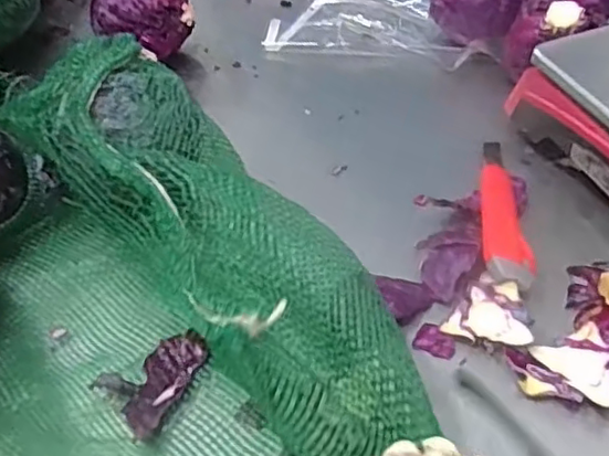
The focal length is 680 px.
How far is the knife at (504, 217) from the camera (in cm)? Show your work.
Opposite edges: (482, 144), (524, 291)
Actual span across the line of sight ≈ 12.4 cm
Apparent span = √((524 − 482)² + (291 − 144)²) = 153 px
Distance = focal length × actual span ÷ apparent span = 680 × 12.4 ÷ 153 = 55.1 cm
